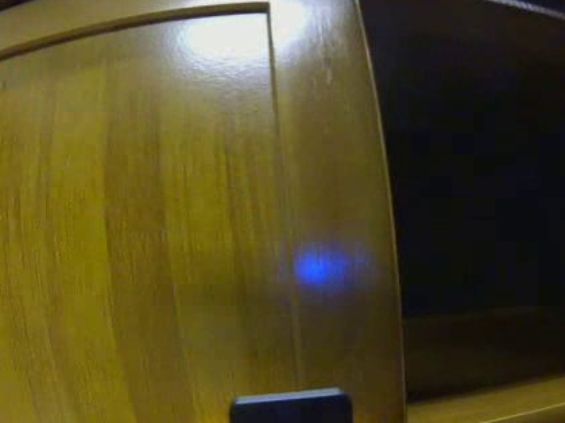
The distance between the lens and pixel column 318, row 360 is twelve centimetres.
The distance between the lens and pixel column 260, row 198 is fourteen centimetres.
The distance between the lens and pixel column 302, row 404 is nine centimetres.
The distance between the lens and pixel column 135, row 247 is thirteen centimetres.
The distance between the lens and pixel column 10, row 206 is thirteen centimetres.
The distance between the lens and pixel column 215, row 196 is thirteen centimetres.
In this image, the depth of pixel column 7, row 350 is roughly twelve centimetres.
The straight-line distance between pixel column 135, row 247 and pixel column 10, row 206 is five centimetres.
